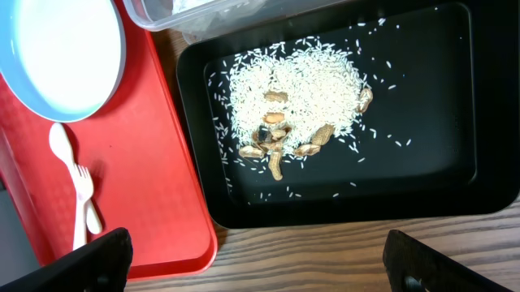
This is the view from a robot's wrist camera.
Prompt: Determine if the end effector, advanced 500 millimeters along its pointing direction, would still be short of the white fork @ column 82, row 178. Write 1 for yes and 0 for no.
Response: 0

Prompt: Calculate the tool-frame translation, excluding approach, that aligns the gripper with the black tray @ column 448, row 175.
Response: right 181 millimeters, down 58 millimeters

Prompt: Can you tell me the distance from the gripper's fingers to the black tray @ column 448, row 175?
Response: 237 millimeters

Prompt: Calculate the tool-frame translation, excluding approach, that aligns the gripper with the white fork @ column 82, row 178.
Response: left 233 millimeters, down 113 millimeters

